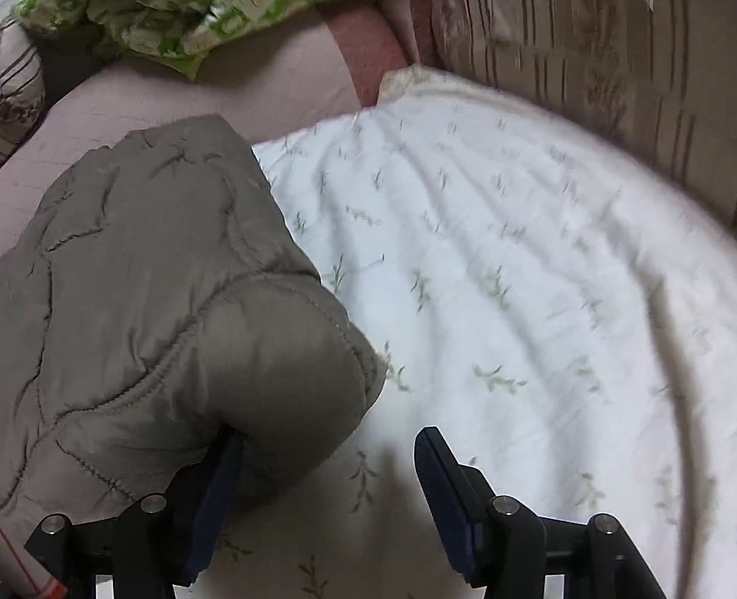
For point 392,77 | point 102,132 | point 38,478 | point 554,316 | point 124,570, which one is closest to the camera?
point 124,570

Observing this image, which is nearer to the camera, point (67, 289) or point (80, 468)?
point (80, 468)

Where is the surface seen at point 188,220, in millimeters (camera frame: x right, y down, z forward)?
(-66, -31, 121)

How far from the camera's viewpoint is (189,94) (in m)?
0.343

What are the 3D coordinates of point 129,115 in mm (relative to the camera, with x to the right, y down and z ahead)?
(-276, -233, 328)

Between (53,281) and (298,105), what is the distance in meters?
0.371

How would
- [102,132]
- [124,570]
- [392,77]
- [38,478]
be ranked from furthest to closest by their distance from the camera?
1. [392,77]
2. [102,132]
3. [38,478]
4. [124,570]

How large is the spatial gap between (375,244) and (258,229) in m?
0.114

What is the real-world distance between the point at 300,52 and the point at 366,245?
1.045 feet

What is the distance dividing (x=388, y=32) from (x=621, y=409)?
51.6 centimetres

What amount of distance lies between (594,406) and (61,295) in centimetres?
22.8

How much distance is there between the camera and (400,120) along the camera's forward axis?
0.350 metres

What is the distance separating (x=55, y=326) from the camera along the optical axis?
0.319ft

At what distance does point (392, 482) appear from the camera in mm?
135

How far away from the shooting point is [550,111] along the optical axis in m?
0.324

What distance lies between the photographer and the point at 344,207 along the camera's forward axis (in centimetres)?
26.0

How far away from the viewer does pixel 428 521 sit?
0.121 metres

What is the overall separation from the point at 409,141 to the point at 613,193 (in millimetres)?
183

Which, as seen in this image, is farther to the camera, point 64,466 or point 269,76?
point 269,76

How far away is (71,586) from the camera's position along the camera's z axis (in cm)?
3.6

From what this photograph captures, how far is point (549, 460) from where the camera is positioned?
0.406ft

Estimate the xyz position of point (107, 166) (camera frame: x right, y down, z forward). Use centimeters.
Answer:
(-15.4, -8.6, 16.8)

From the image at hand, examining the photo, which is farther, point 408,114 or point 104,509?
point 408,114
